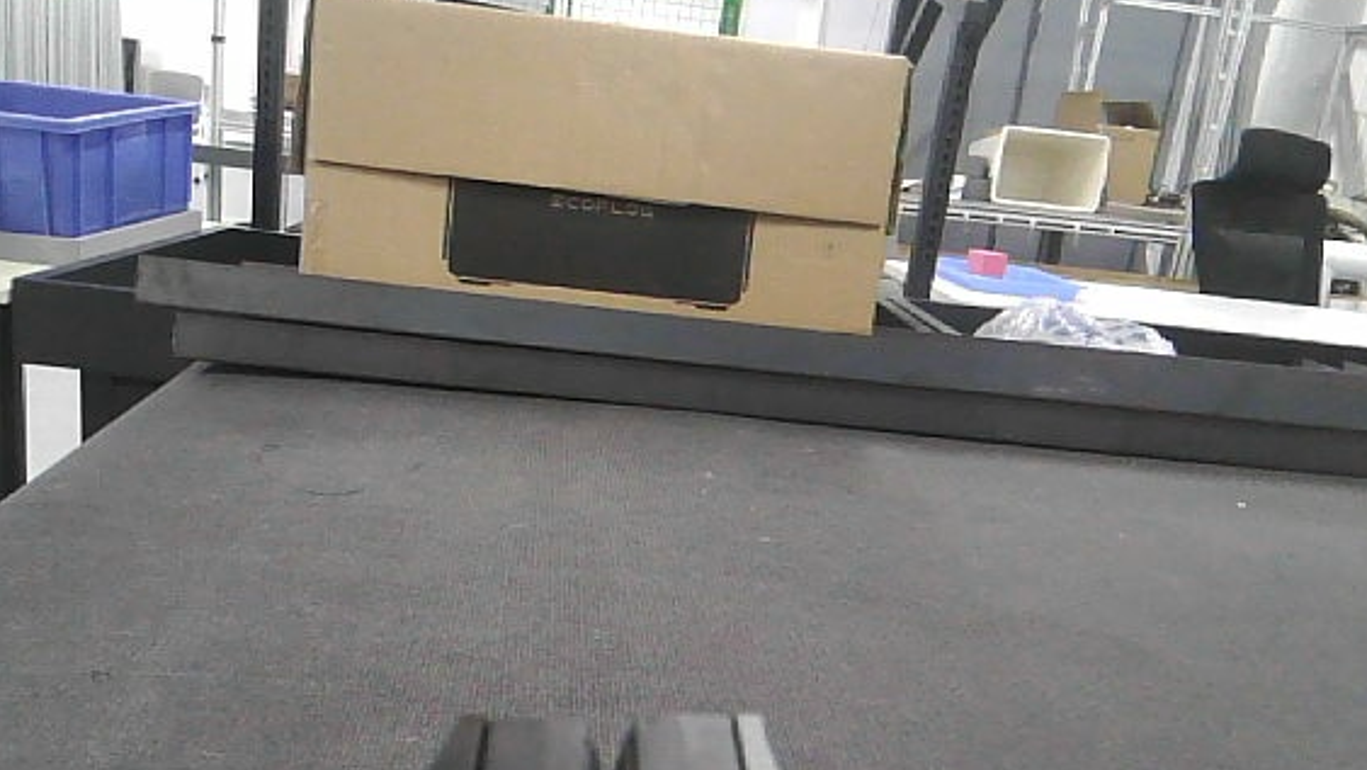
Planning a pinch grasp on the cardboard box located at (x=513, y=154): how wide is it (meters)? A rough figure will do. Something like 0.21 m.
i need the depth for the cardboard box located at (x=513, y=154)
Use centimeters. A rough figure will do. The cardboard box located at (x=513, y=154) sits about 92 cm away.
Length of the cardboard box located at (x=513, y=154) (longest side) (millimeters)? Probably 455 mm.
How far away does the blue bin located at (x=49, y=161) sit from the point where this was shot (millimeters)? 1433 mm.
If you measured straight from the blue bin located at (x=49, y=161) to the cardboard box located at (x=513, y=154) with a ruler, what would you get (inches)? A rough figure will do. Approximately 31 in.
